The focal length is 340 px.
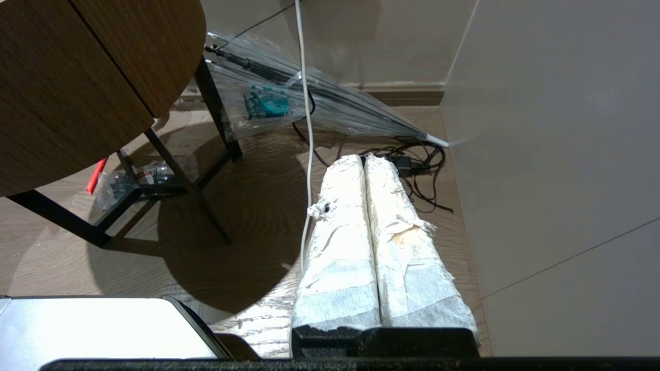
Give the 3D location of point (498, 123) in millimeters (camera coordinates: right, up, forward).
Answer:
(264, 96, 523)

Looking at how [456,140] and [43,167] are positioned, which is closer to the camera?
[43,167]

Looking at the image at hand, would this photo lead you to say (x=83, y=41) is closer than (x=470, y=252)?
Yes

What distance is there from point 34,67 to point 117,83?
0.203 feet

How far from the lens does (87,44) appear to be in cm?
26.8

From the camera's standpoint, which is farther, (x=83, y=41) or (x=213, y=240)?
(x=213, y=240)

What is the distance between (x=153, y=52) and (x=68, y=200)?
70.3 cm

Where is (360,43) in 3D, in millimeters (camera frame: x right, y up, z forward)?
(66, 307, 728)

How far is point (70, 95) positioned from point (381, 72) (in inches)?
25.50

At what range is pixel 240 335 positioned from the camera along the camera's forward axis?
2.188 feet

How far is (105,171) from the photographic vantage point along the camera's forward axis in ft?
2.84

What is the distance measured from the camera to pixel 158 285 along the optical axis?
0.72 m

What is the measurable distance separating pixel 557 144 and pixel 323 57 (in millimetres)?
528

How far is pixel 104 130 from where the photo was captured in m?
0.33

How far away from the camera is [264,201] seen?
818 millimetres

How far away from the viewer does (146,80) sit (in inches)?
13.09

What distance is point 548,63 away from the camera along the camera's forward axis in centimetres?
39.2
